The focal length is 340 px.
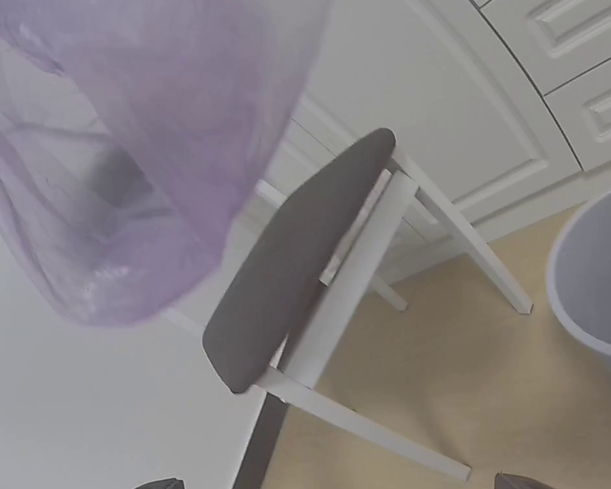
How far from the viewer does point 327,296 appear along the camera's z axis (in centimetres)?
36.2

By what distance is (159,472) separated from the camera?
0.759 metres

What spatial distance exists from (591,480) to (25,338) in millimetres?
1235

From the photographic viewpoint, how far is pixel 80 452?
68.2 cm

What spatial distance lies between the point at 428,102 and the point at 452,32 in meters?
0.133

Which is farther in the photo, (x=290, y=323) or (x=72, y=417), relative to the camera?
(x=72, y=417)

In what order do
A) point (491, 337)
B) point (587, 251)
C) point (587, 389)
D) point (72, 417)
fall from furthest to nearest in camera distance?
point (72, 417)
point (491, 337)
point (587, 389)
point (587, 251)

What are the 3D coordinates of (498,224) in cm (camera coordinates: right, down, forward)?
(44.7, -6.1, 72.3)

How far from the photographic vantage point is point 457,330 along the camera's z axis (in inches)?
26.92

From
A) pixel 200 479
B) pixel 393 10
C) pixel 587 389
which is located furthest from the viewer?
pixel 200 479

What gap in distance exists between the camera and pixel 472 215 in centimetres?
72.9

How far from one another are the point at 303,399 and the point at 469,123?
563mm

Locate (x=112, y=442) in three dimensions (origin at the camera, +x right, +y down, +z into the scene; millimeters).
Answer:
(-537, 503, 736)

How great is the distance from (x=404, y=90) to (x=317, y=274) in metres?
0.431

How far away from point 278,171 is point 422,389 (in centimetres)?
61.0

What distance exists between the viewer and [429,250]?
860 mm

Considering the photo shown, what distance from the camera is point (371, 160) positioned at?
1.360ft

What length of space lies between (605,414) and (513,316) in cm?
27.2

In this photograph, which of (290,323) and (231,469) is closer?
(290,323)

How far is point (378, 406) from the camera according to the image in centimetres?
72.8

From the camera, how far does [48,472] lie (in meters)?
0.618

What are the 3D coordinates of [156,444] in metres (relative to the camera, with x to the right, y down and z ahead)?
(-0.432, 0.539, 0.797)

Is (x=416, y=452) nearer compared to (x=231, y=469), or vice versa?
(x=416, y=452)
